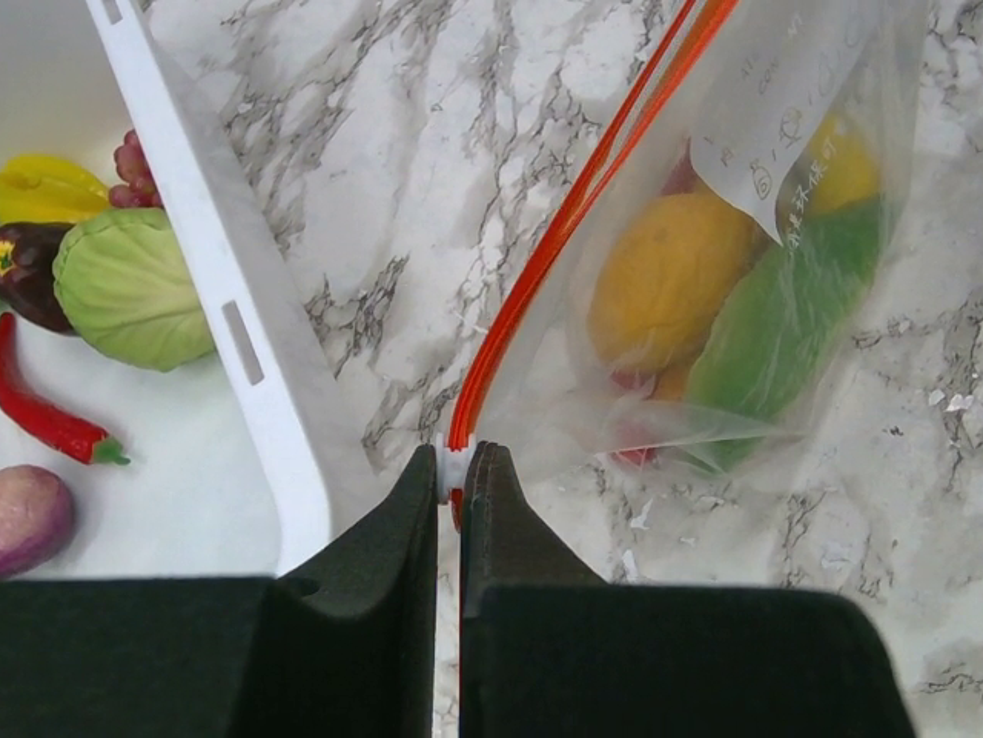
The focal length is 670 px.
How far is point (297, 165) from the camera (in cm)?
45.5
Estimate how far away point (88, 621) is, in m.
0.032
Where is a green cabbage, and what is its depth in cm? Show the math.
Position in the image: (122, 283)
Edges: (97, 216), (154, 370)
Size in pixels = sqrt((154 - 97)^2 + (370 - 216)^2) = 164 px
Actual size ≈ 9.0 cm
Depth = focal length * actual size / size in pixels = 670 * 9.0 / 164 = 36.8 cm
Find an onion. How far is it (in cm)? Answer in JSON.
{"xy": [5, 523], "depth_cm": 38.4}
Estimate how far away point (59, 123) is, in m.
0.458
